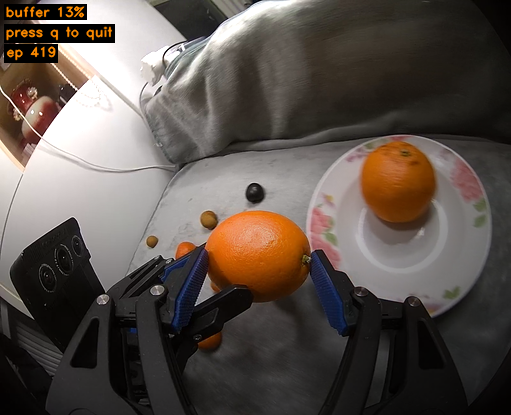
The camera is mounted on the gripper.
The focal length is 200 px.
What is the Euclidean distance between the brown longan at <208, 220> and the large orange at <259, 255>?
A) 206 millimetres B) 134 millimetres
A)
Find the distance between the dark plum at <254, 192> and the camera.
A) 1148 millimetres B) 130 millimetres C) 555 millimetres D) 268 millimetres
D)
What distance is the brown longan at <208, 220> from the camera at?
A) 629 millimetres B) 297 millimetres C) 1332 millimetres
B)
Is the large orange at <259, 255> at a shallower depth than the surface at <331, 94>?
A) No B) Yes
B)
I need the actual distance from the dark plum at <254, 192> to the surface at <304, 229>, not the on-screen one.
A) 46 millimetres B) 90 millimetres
B)
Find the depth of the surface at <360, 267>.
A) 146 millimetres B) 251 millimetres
A)
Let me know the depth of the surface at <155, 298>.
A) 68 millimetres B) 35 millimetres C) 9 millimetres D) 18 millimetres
A)
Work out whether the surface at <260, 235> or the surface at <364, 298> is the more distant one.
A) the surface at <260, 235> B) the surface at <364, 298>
A)
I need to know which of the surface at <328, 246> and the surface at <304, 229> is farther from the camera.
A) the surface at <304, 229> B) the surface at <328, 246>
A)
